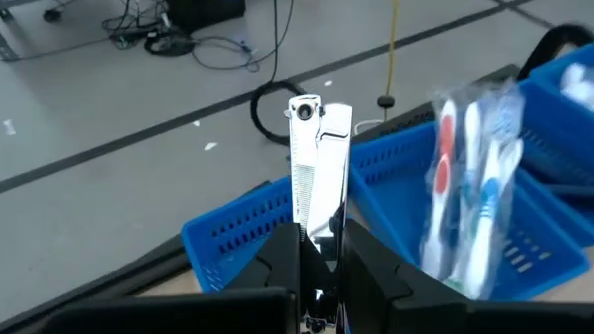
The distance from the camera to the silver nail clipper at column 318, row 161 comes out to 0.10m.
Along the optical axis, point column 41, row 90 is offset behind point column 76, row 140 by 0.24m.
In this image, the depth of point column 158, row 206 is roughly 1.27m.
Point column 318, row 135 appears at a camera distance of 0.10m.
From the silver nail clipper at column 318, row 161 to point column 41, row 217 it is 1.56m.
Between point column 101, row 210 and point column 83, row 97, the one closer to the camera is point column 101, row 210.
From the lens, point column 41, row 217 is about 1.26m away.
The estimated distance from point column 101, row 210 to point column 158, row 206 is 0.23m.
